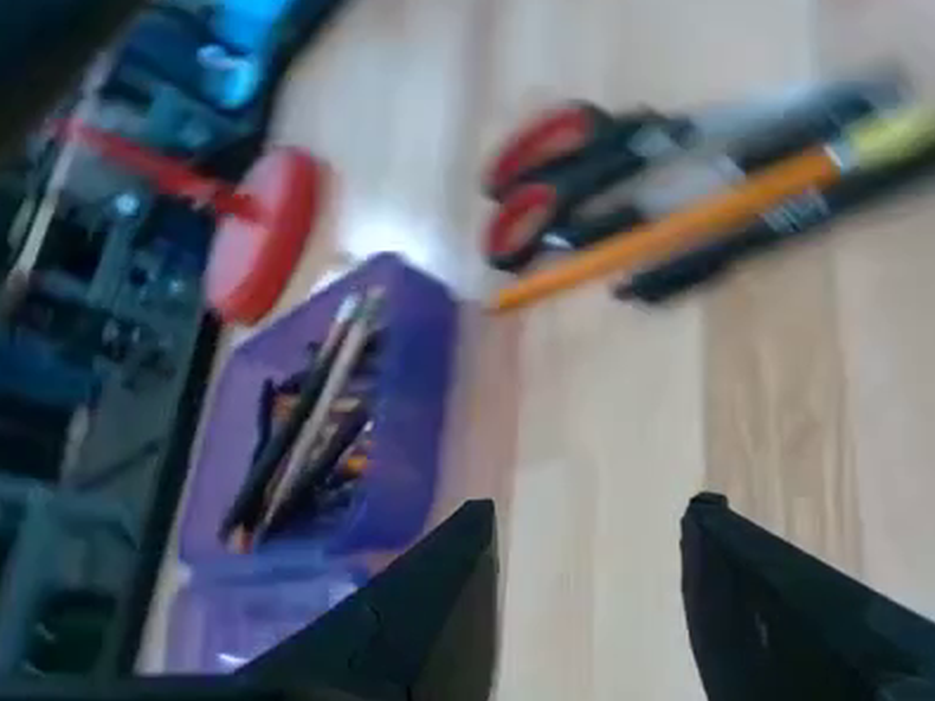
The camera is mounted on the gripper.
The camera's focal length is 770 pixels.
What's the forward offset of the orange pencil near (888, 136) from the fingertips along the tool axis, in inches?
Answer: 5.2
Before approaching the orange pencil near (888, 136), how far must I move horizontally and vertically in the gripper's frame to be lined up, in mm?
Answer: right: 93; up: 52
